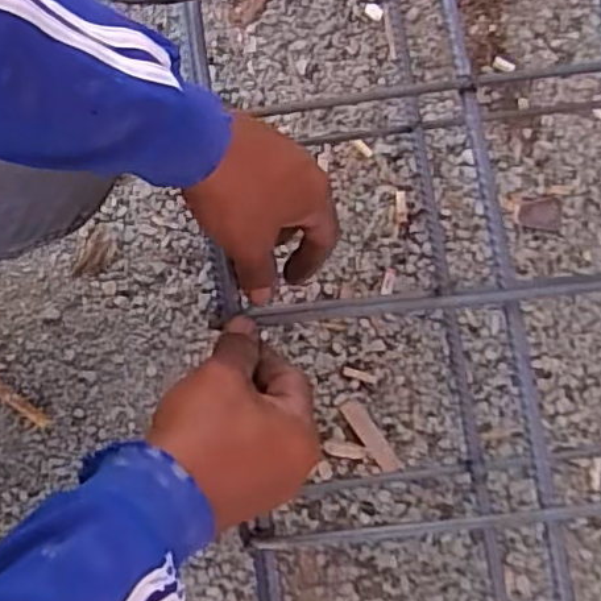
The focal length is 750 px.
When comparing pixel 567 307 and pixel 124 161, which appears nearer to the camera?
pixel 124 161

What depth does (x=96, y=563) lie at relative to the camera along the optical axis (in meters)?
0.314

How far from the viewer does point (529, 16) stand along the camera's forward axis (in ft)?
2.583

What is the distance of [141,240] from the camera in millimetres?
682

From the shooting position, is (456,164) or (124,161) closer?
(124,161)

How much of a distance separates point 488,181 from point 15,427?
1.656ft

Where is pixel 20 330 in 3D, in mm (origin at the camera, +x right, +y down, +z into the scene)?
(-253, 28, 657)

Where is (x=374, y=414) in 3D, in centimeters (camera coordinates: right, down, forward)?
(6.2, 9.8, 74.2)

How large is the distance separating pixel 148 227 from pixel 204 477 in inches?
14.50

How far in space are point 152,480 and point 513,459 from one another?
492 millimetres

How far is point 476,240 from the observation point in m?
0.764

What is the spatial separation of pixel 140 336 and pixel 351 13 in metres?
0.382

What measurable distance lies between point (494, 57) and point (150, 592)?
64.0 cm

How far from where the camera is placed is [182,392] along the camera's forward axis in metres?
0.375

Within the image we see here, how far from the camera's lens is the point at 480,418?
76.3 centimetres

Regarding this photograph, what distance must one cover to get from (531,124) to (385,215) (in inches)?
7.17

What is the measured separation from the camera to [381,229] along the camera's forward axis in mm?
738

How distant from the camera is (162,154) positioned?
34.1 centimetres

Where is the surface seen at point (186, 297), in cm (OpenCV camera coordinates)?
(-10.7, -0.5, 69.5)

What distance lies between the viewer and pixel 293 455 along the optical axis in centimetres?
38.0

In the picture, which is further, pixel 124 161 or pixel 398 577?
pixel 398 577
